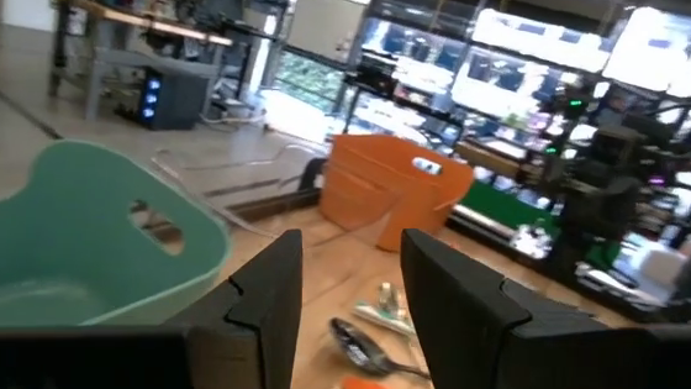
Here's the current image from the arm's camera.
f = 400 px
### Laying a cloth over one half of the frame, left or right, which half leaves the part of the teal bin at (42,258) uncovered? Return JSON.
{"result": "right"}

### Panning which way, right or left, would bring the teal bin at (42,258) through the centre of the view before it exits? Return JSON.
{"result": "left"}

